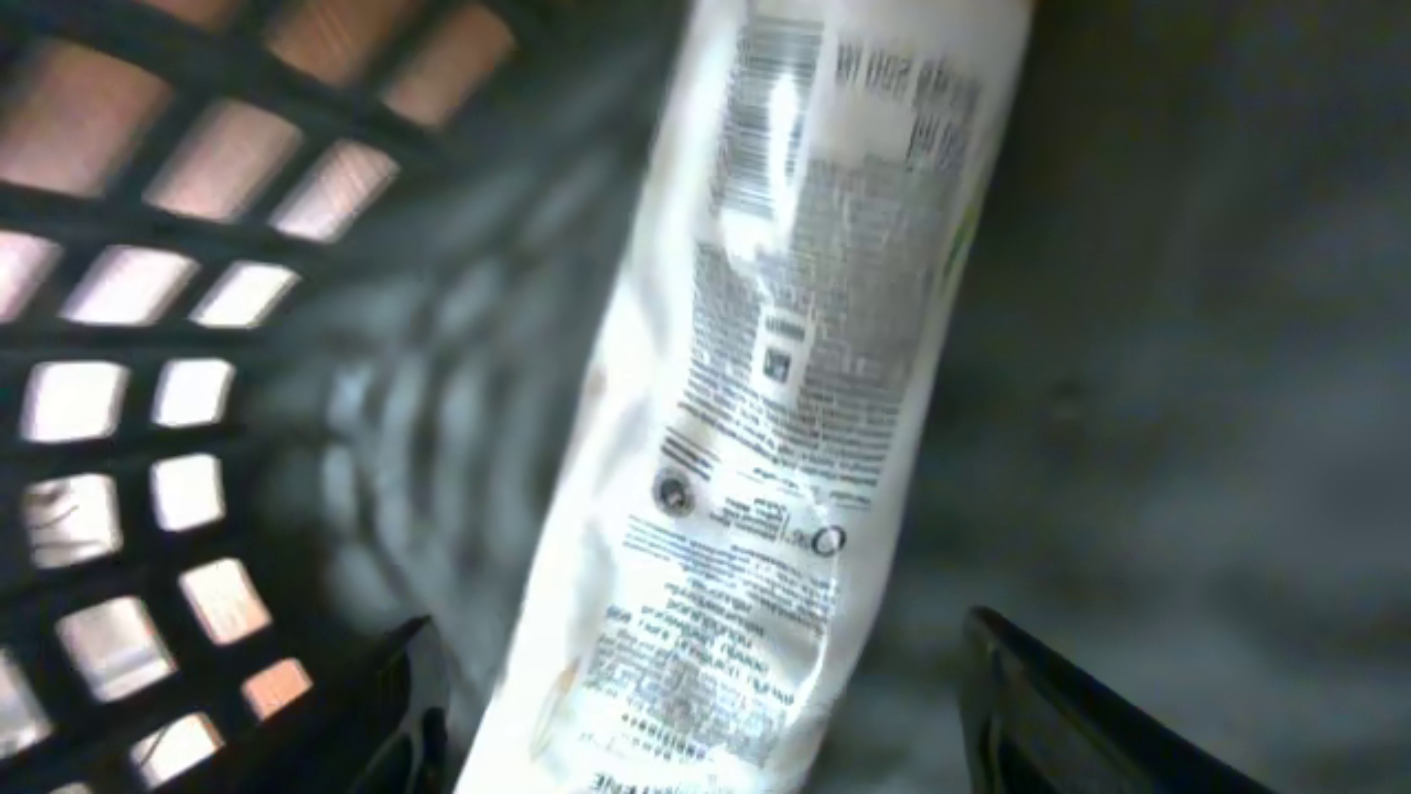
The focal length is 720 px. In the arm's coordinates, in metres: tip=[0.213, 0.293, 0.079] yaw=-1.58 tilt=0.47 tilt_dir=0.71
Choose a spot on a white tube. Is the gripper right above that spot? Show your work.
White tube: pixel (713, 561)
Spot straight below the gripper: (747, 590)
Error right in the image ≈ -0.006 m
Error up in the image ≈ 0.004 m
Image right, in the arm's axes = (cos(yaw), sin(yaw)) = (cos(-1.58), sin(-1.58)) = (-0.009, -1.000)
Image up, in the arm's axes = (-sin(yaw), cos(yaw)) = (1.000, -0.009)
Move = error right × image right + error up × image up = -0.006 × (-0.009, -1.000) + 0.004 × (1.000, -0.009) = (0.004, 0.006) m
New position = tip + move = (0.213, 0.293) + (0.004, 0.006) = (0.217, 0.299) m
Length of the move = √(0.004² + 0.006²) = 0.007 m
Lined up (within 0.02 m)? 0.007 < 0.02, so yes
